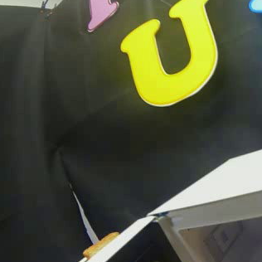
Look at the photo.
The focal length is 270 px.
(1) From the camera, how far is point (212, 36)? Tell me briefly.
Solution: From the lens, point (212, 36) is about 0.624 metres away.
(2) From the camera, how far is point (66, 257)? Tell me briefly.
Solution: From the lens, point (66, 257) is about 0.875 metres away.
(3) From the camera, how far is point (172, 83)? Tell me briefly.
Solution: From the lens, point (172, 83) is about 0.709 metres away.
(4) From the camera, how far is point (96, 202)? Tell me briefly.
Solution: From the lens, point (96, 202) is about 0.940 metres away.
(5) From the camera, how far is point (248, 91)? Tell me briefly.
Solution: From the lens, point (248, 91) is about 0.568 metres away.
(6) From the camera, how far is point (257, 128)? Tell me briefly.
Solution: From the lens, point (257, 128) is about 0.559 metres away.
